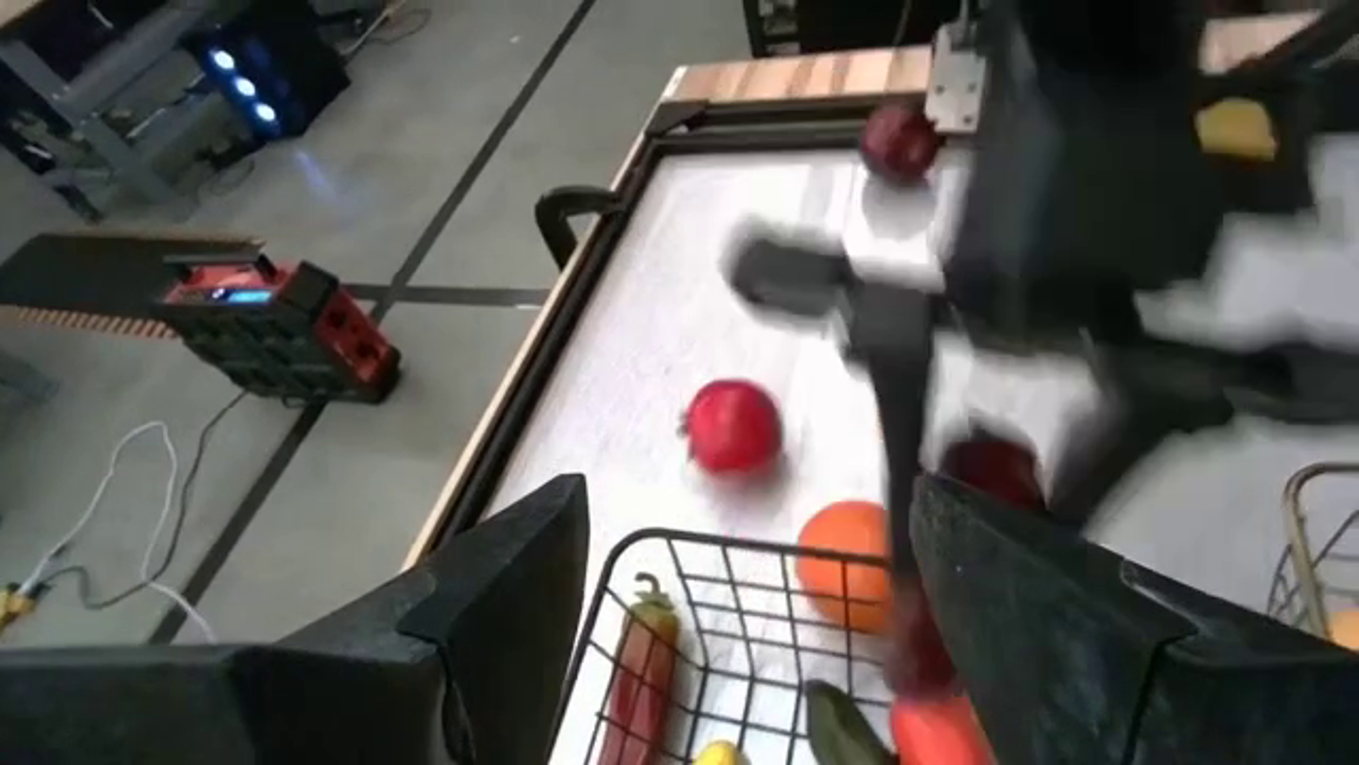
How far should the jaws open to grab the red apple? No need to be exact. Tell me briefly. Looks like 65 millimetres.
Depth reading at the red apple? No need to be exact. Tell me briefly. Looks like 460 millimetres.
